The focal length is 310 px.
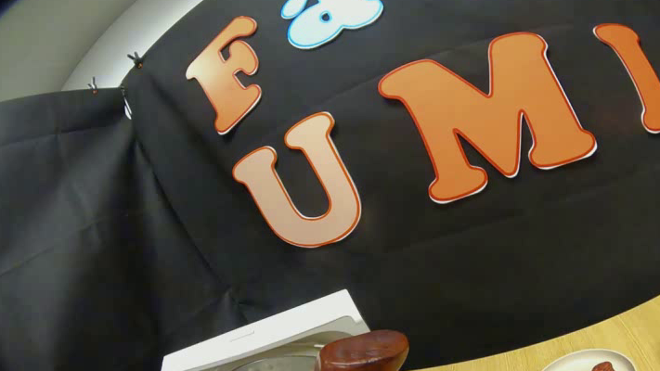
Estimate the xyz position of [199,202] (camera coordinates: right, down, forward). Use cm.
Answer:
(-36.3, 4.2, 77.5)

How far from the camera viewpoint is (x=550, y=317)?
0.47 metres

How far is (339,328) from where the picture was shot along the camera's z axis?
7.99 inches

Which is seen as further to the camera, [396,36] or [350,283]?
[350,283]

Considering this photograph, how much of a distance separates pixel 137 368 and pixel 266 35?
0.92m

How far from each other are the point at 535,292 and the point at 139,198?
103.2cm

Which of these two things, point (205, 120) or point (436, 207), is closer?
point (436, 207)

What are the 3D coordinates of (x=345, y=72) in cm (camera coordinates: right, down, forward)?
(2.9, -25.9, 56.1)

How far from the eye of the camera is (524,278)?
48.9 centimetres

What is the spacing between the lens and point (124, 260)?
1.973 feet

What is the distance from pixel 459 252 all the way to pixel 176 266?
0.71 m

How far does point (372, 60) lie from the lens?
0.54 meters

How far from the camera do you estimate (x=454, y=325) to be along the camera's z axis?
1.860 ft

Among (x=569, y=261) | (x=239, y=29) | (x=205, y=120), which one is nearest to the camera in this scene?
(x=569, y=261)

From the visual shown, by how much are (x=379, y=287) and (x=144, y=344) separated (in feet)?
1.95

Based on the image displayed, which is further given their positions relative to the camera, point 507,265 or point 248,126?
point 248,126

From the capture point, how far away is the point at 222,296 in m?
0.77

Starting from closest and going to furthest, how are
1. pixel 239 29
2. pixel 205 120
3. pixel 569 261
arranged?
1. pixel 569 261
2. pixel 239 29
3. pixel 205 120

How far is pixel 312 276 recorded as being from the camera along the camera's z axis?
694 mm

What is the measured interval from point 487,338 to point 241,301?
0.70 m

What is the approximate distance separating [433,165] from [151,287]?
729 mm

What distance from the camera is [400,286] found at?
0.61 meters

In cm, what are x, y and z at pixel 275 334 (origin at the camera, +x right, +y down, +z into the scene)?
(-4.5, 13.3, 20.8)
